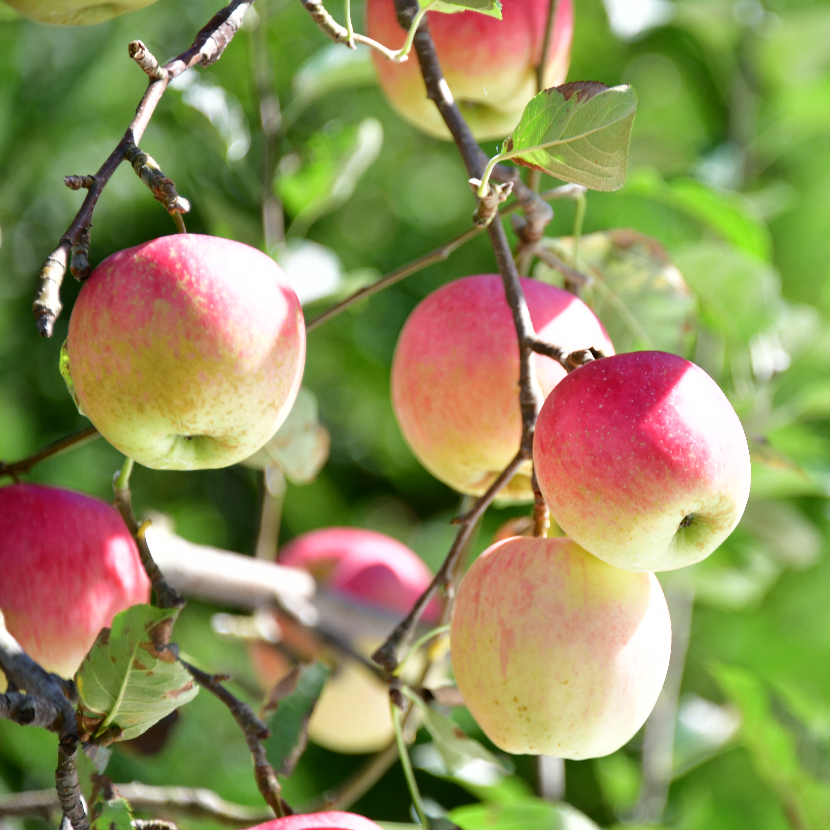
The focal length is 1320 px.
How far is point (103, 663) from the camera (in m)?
0.385
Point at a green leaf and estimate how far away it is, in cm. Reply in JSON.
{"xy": [632, 290], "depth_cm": 53.8}
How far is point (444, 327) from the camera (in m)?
0.476
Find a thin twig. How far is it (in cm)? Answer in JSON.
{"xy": [251, 738], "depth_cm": 41.8}
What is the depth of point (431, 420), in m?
0.474
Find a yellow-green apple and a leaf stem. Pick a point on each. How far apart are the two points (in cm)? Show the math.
Yellow-green apple: pixel (187, 350), depth ≈ 37.5 cm
Leaf stem: pixel (578, 224), depth ≈ 51.2 cm
Gap in the image plane ≈ 13.9 cm
Depth gap = 51.2 - 37.5 = 13.7 cm
Distance = √(gap in the image plane² + depth gap²) = √(13.9² + 13.7²) = 19.5 cm
